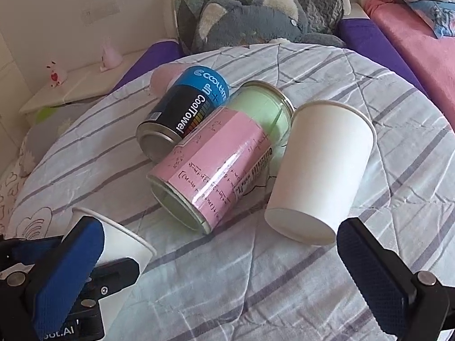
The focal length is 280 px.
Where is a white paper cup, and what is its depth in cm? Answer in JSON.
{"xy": [330, 142], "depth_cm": 17.6}
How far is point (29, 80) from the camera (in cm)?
170.4
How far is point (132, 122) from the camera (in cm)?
38.3
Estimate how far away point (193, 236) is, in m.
0.22
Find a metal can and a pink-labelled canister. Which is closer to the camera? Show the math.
Metal can: at (200, 89), depth ≈ 29.4 cm
Pink-labelled canister: at (217, 164), depth ≈ 20.1 cm
Depths: 20.1 < 29.4
Answer: pink-labelled canister
